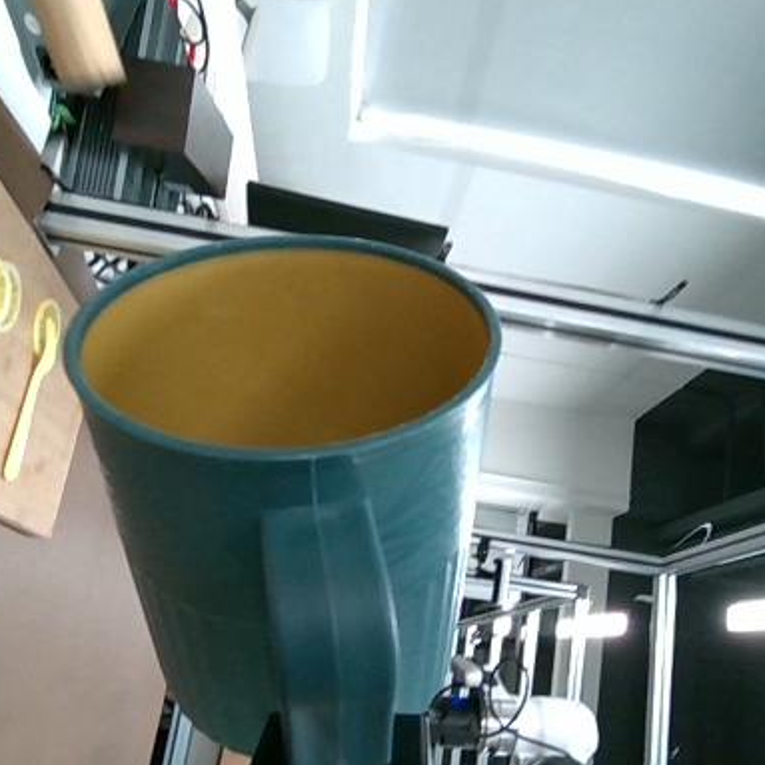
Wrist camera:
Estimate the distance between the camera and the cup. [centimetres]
18.6

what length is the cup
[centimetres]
10.9

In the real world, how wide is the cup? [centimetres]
6.3

